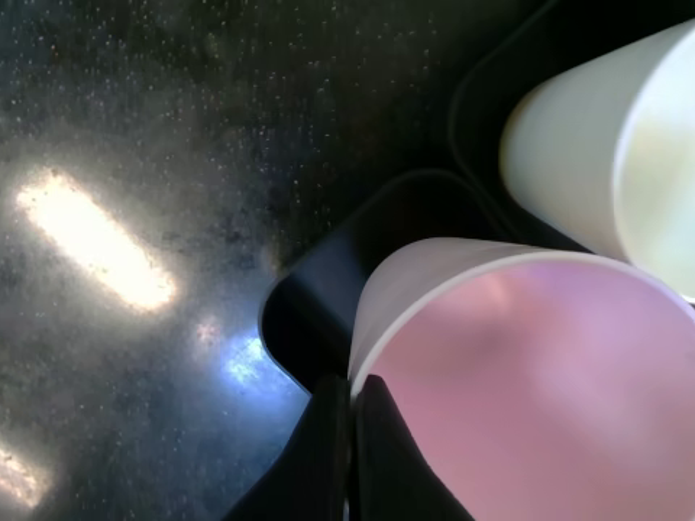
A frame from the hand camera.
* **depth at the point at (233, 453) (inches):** 8.2
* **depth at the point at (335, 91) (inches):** 7.1
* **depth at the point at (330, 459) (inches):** 2.8
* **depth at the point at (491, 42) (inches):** 7.3
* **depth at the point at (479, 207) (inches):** 7.6
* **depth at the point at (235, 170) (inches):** 7.1
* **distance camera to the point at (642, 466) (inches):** 4.7
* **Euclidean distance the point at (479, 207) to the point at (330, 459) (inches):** 5.7
